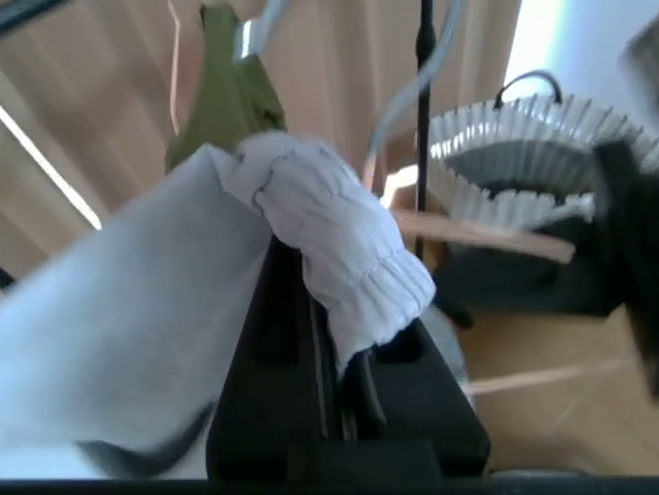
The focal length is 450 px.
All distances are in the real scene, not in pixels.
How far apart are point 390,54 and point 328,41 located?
233 millimetres

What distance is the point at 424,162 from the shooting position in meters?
1.10

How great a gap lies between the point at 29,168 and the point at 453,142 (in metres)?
1.00

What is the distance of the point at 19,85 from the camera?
63.6cm

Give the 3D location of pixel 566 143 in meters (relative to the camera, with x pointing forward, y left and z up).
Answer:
(1.244, -0.625, 0.276)

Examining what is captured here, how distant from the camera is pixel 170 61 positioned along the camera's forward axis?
79.3cm

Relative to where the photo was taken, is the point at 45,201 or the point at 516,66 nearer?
the point at 45,201

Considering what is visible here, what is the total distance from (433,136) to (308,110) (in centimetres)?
33.3

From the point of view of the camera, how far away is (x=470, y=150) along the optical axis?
126.6 centimetres

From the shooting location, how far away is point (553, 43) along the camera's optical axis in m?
1.46

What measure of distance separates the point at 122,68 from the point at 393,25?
70.6cm

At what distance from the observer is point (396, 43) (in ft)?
3.92

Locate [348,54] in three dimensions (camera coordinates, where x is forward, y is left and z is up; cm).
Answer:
(110.5, -4.2, 47.7)

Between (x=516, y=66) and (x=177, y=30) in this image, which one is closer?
(x=177, y=30)

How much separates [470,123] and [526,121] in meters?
0.15

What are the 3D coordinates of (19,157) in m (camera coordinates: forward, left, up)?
(0.698, 0.524, 0.153)

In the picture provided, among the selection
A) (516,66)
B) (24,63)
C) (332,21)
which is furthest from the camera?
(516,66)

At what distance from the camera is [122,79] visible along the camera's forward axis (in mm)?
748

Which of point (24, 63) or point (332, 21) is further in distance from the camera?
point (332, 21)

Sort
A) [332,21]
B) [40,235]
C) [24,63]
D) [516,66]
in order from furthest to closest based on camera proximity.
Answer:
1. [516,66]
2. [332,21]
3. [40,235]
4. [24,63]

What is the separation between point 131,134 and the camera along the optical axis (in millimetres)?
819

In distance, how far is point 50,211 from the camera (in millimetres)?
789

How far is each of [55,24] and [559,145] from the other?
1.21 meters
